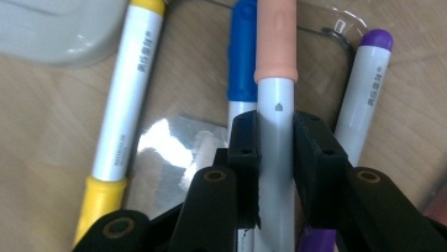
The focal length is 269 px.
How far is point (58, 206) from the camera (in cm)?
14.7
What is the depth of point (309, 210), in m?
0.078
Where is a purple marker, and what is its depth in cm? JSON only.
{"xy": [363, 90], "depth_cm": 12.6}
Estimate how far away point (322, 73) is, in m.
0.142
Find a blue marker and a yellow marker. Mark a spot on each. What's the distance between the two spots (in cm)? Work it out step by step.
Blue marker: pixel (242, 53), depth ≈ 11.8 cm
Yellow marker: pixel (120, 90), depth ≈ 12.5 cm
Gap across the image ≈ 5.9 cm
Depth gap = 12.5 − 11.8 = 0.7 cm
Total distance = √(gap across the image² + depth gap²) = √(5.9² + 0.7²) = 5.9 cm
